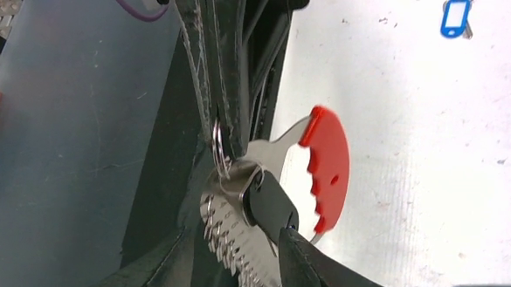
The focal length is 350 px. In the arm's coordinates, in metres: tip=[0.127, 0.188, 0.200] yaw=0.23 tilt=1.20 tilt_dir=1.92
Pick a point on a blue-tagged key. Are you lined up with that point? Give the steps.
Blue-tagged key: pixel (457, 8)
Going straight down, the gripper lands at: (234, 235)
Gap right in the picture ≈ 0.182 m
Gap up in the picture ≈ 0.271 m
Picture right, in the arm's axes = (cos(yaw), sin(yaw)) = (cos(0.23), sin(0.23)) = (0.974, 0.228)
Picture up, in the arm's axes = (-sin(yaw), cos(yaw)) = (-0.228, 0.974)
Move = gap right × picture right + gap up × picture up = 0.182 × (0.974, 0.228) + 0.271 × (-0.228, 0.974) = (0.115, 0.305) m
Target = tip + move = (0.127, 0.188) + (0.115, 0.305) = (0.242, 0.493) m
Length of the move = √(0.115² + 0.305²) = 0.326 m
Lined up (within 0.02 m)? 0.326 ≥ 0.02, so no
